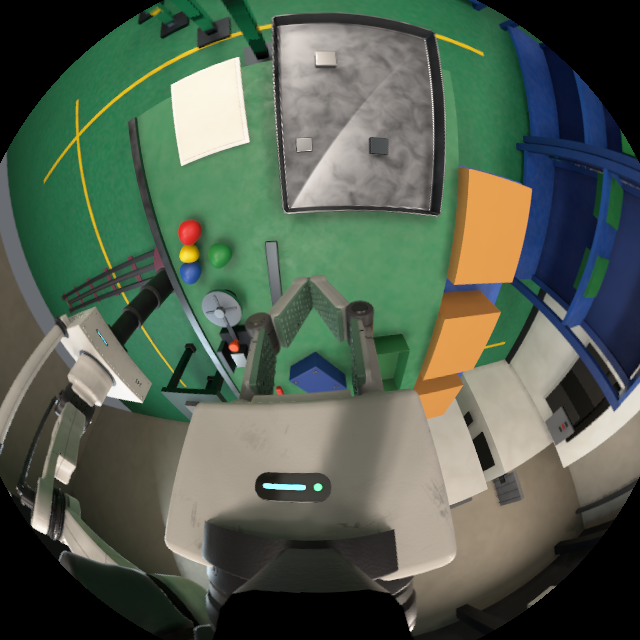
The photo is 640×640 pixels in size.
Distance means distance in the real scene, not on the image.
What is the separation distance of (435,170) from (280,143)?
396mm

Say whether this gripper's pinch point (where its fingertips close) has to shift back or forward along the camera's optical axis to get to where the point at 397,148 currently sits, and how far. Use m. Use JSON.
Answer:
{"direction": "forward", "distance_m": 0.232}

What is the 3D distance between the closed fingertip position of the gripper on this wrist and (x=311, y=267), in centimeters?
46.3

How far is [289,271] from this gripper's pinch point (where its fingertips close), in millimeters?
472

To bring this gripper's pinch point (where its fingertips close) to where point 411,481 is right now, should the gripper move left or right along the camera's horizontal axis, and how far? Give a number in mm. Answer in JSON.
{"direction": "right", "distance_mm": 28}

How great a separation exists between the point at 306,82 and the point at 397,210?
0.407 m

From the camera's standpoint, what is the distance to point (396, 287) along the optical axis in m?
0.647

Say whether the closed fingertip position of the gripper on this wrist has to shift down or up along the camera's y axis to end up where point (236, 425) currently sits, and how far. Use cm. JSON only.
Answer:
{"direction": "down", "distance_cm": 5.0}

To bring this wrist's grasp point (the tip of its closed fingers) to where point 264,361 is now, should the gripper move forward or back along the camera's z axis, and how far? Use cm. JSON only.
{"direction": "back", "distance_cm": 5.4}

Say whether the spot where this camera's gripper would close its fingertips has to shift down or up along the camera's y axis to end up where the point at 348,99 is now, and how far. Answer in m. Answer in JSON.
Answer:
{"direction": "up", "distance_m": 0.503}

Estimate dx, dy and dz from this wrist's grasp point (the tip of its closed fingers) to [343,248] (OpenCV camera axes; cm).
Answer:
(7.1, -17.9, 41.0)

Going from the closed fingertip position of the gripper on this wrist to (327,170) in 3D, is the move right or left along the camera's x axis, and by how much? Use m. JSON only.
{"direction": "right", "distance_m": 0.025}

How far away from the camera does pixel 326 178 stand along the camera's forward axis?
0.446 metres

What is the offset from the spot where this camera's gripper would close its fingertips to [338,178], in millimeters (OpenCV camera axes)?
(52, -329, 289)

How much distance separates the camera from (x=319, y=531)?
3.1 cm

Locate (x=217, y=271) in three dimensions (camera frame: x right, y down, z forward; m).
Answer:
(-0.312, -0.148, 0.592)

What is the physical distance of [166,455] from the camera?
8.350 ft

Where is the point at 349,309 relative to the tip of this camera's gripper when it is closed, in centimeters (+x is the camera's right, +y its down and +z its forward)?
(2.3, 1.2, -4.1)

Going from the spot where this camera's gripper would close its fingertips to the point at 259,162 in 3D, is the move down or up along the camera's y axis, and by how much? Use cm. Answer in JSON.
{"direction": "up", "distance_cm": 36.8}

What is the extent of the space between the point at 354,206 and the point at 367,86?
0.341 meters
